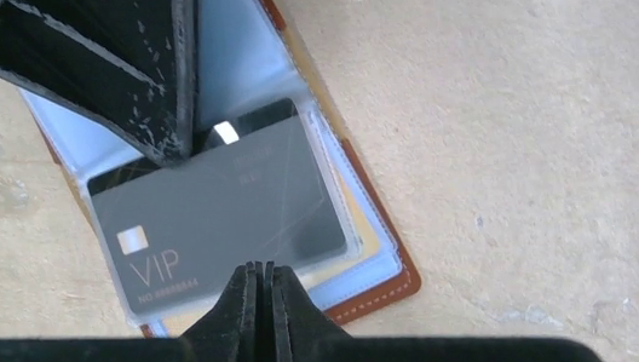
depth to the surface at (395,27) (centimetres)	18.3
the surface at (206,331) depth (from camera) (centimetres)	8.5
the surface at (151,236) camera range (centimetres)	18.7
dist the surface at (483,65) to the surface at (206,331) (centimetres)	13.6
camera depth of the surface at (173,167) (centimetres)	18.4
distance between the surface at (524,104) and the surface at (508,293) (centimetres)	6.4
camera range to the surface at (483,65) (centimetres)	18.1
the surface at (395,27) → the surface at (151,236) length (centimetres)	11.4
